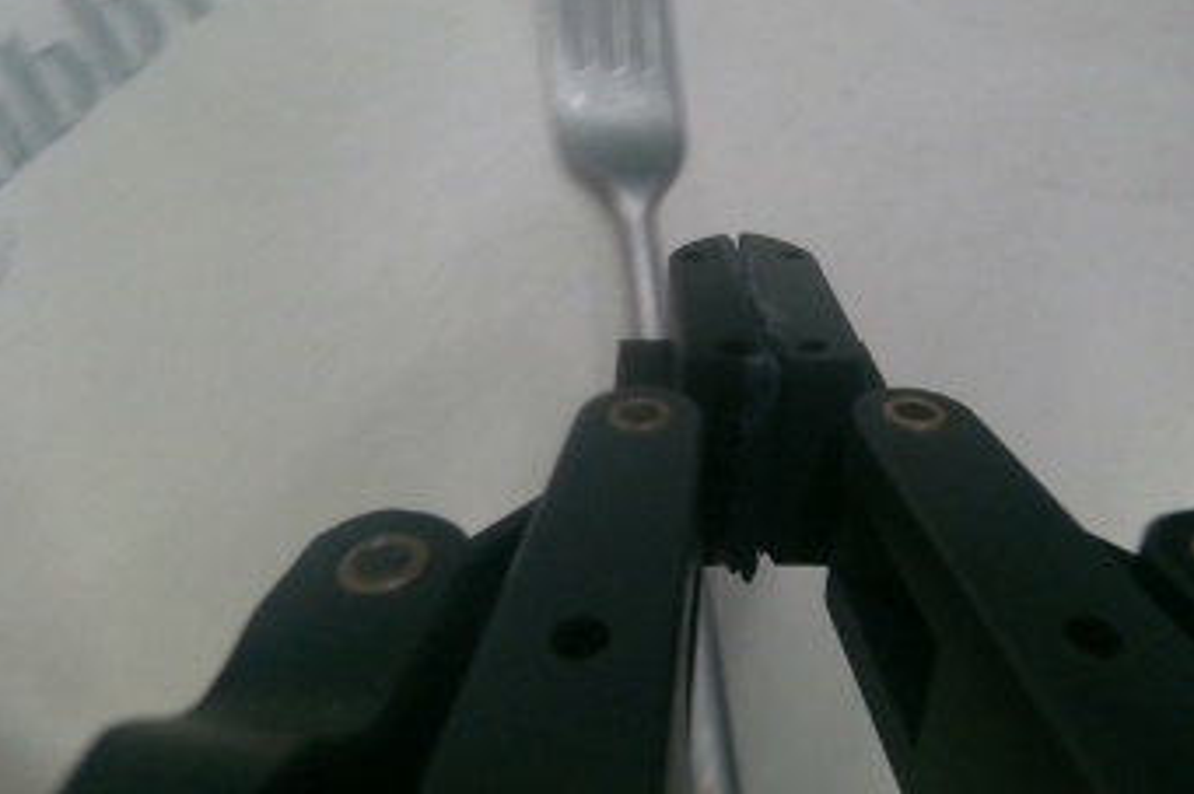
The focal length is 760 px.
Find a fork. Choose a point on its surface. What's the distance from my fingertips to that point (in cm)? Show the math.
Where the fingertips would meet: at (716, 341), depth ≈ 10.8 cm
Fork: at (618, 103), depth ≈ 13.8 cm
Ahead = object depth − fingertip depth = 13.8 − 10.8 = 3.0 cm
Right of the fingertips ≈ -1.6 cm
Down from the fingertips ≈ -4.5 cm
Distance = √(ahead² + right² + down²) = √(3.0² + (-1.6)² + (-4.5)²) = 5.6 cm
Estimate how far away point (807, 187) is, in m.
0.14
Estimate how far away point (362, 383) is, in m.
0.12
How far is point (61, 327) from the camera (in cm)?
11.2
